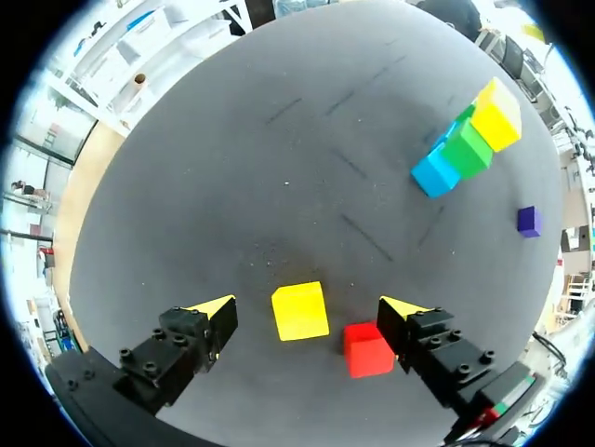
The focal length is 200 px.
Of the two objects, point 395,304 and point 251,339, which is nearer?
point 395,304

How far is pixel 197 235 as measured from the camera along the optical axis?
0.143 meters

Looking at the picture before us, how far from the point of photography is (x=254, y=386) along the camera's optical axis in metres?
0.126

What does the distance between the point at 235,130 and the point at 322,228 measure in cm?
11.7

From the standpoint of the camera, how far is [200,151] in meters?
0.153

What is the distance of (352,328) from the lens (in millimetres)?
127

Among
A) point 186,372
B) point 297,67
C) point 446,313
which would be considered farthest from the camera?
point 297,67

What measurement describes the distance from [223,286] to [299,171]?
107 millimetres

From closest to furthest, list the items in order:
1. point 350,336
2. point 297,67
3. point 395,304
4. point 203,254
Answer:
1. point 395,304
2. point 350,336
3. point 203,254
4. point 297,67

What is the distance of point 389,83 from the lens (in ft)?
0.518

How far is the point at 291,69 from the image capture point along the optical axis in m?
0.163

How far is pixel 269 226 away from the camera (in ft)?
0.468

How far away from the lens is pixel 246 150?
0.151 meters

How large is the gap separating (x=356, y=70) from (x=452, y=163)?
0.485 feet

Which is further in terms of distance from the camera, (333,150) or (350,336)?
(333,150)

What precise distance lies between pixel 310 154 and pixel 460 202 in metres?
0.144

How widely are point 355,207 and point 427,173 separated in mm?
65

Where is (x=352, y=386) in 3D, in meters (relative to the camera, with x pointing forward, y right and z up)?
(0.124, 0.040, -0.136)

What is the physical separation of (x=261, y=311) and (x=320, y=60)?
260 millimetres

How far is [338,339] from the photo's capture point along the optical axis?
131 mm

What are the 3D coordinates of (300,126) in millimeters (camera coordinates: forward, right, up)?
(152, -5, 87)

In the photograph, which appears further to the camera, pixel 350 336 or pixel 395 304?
pixel 350 336

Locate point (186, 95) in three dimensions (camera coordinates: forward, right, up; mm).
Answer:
(166, -147, 162)
